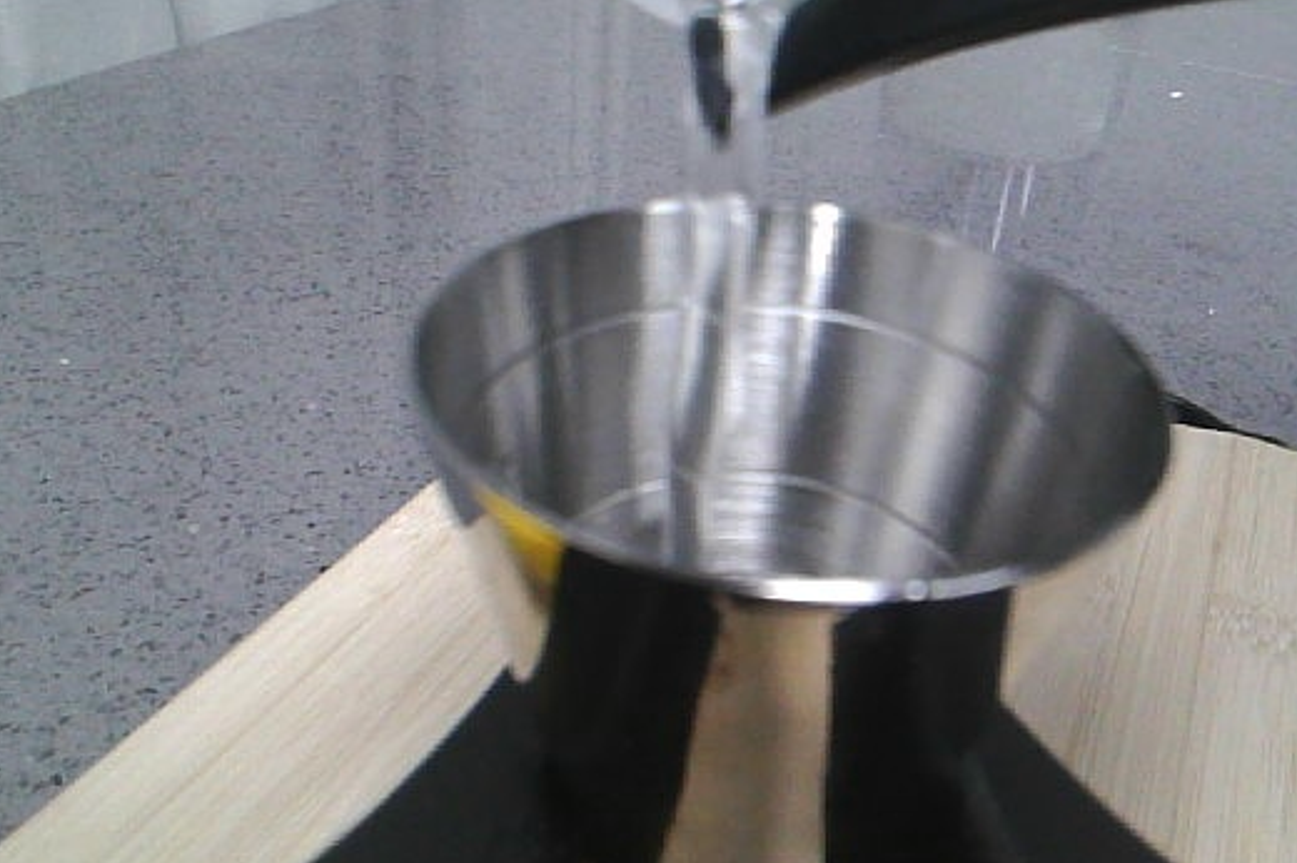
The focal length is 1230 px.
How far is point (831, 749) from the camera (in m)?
0.07
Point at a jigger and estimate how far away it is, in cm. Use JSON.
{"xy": [764, 707], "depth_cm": 6.2}
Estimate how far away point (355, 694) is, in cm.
23.9
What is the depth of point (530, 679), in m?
0.08
